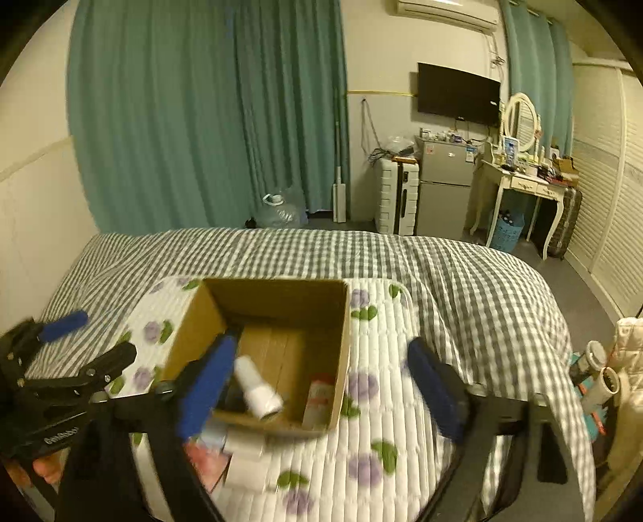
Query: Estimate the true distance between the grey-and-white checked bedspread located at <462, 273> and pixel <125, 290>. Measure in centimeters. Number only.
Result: 75
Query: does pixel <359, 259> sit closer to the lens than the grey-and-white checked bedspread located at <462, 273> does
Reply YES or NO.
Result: NO
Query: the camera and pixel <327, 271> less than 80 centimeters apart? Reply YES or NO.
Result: YES
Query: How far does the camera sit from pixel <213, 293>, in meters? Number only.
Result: 0.37
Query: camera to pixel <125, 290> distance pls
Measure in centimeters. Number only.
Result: 46
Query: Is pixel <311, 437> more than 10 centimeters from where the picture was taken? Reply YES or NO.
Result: YES
